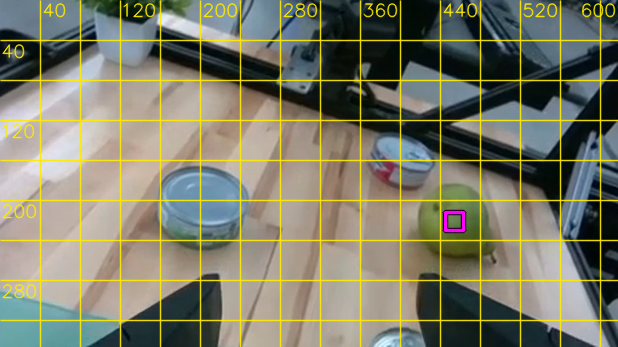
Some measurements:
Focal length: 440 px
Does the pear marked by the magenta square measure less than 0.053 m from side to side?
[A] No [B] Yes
A
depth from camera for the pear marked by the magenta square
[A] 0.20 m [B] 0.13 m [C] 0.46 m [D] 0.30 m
C
